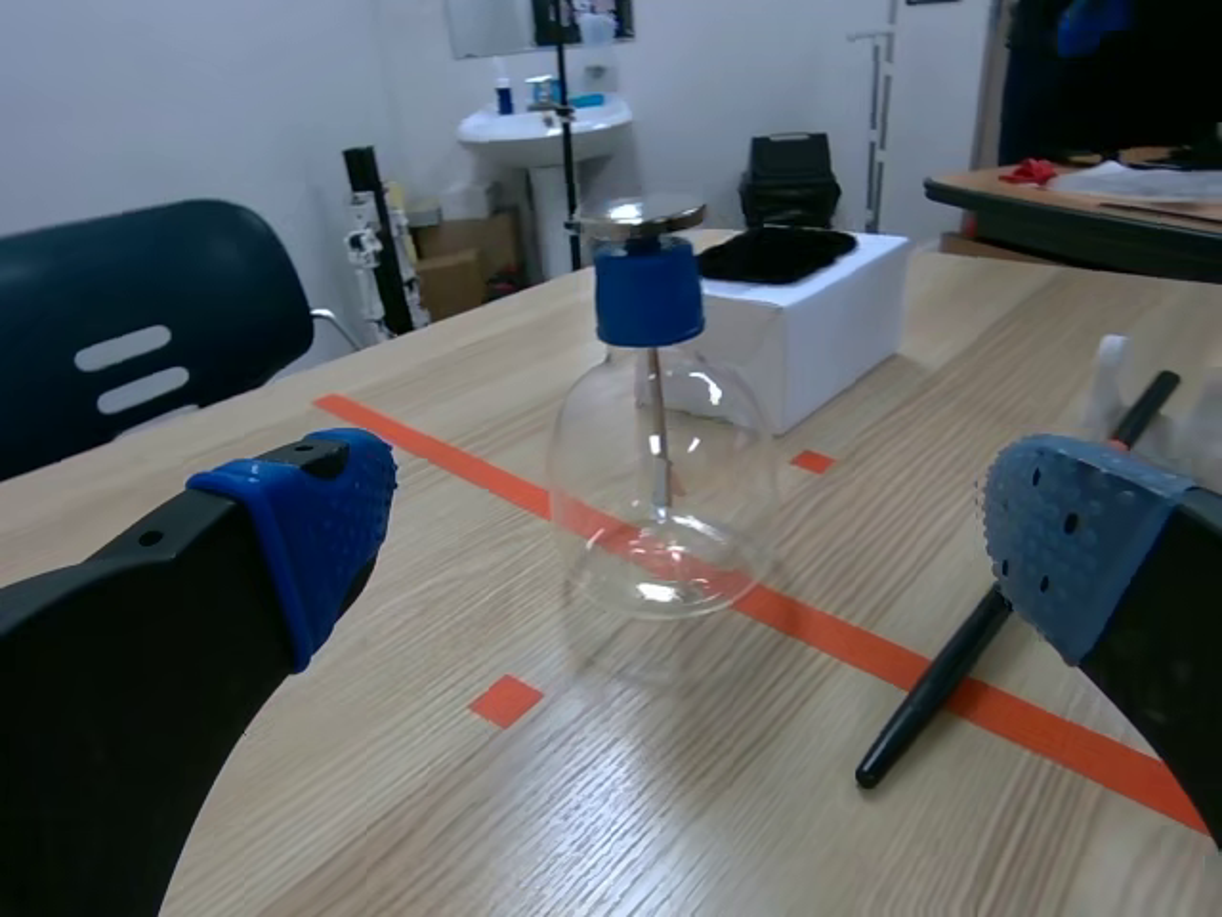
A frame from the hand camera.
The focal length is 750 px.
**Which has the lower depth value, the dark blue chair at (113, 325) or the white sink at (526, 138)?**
The dark blue chair

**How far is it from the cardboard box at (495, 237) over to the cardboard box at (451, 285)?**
About 26 cm

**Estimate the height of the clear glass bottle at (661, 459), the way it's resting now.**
About 15 cm

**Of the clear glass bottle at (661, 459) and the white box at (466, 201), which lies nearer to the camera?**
The clear glass bottle

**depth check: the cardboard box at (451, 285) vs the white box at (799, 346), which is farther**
The cardboard box

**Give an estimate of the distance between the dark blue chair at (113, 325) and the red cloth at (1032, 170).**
About 113 cm

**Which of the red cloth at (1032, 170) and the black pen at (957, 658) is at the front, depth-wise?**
The black pen

